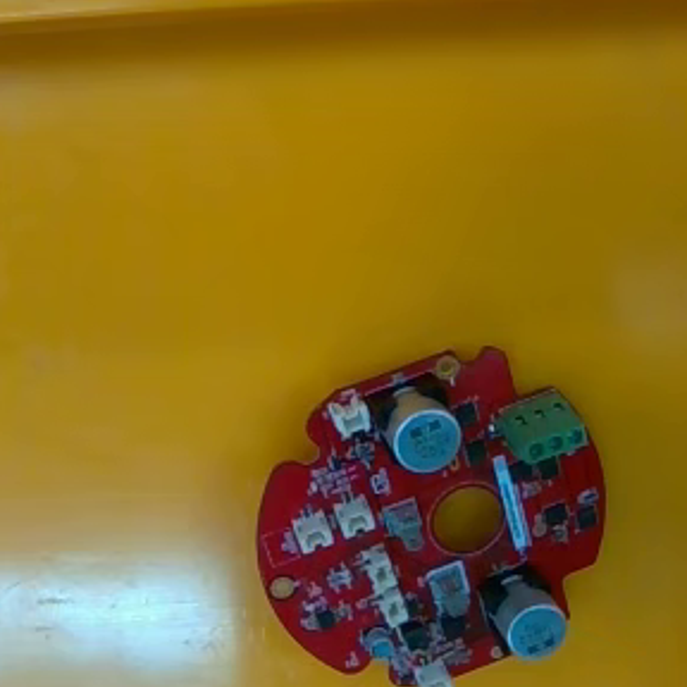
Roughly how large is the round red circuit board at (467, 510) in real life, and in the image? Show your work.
Actual size ≈ 9.0 cm
Endpoints: (265, 591), (598, 459)
Apparent size = √((598 - 265)² + (591 - 459)²) = 358 px
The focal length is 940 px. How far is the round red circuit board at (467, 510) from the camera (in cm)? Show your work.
Distance from the camera = focal length · actual size / apparent size = 940 · 9.0 / 358 = 23.6 cm
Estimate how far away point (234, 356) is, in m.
0.231
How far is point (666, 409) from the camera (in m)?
0.236
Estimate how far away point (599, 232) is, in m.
0.221
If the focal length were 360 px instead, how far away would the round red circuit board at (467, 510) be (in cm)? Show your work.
Distance from the camera = focal length · actual size / apparent size = 360 · 9.0 / 358 = 9.1 cm
